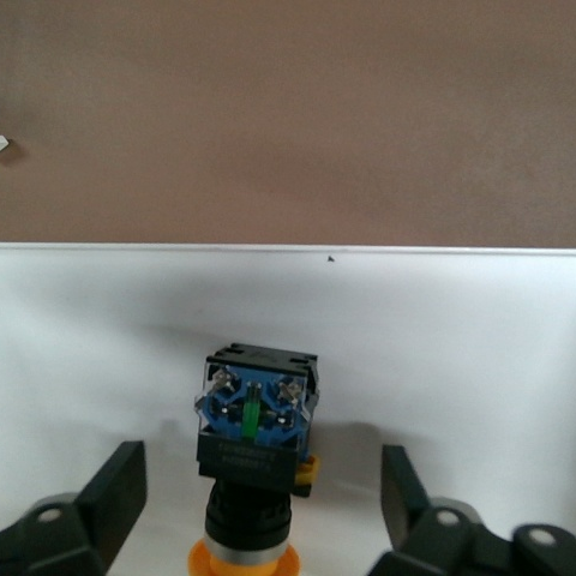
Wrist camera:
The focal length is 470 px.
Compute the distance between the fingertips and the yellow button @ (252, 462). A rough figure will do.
About 34 mm straight-line.
